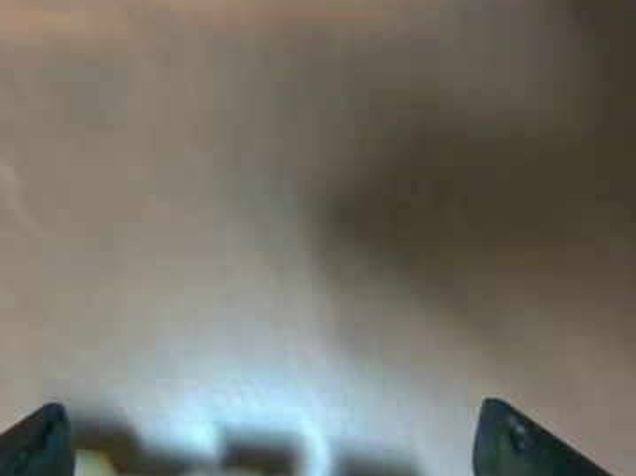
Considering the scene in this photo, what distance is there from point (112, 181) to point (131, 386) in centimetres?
7.5

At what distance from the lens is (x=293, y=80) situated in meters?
0.203

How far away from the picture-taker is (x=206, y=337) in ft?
0.644

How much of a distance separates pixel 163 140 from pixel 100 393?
0.309ft

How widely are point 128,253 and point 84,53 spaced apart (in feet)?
0.264

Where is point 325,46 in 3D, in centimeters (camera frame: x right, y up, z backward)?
(0.2, 6.7, -20.2)

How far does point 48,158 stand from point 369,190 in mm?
122

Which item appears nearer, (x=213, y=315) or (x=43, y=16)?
(x=213, y=315)

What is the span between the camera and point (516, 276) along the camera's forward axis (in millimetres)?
186

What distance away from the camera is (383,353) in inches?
7.41

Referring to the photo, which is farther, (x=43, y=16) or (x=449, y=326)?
(x=43, y=16)

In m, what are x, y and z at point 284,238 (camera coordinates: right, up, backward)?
(-0.012, 0.000, -0.197)

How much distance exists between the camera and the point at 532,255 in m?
0.186

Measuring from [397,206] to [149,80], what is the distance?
10.2cm

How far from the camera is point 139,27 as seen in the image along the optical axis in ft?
0.697

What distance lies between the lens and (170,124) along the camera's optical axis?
20.7 centimetres

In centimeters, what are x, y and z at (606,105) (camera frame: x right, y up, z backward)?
(9.0, 4.2, -18.8)

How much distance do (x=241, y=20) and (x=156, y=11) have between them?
34mm

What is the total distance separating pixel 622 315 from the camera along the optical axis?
18.1 centimetres

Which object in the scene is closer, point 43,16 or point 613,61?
point 613,61

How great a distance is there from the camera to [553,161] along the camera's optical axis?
0.188 m
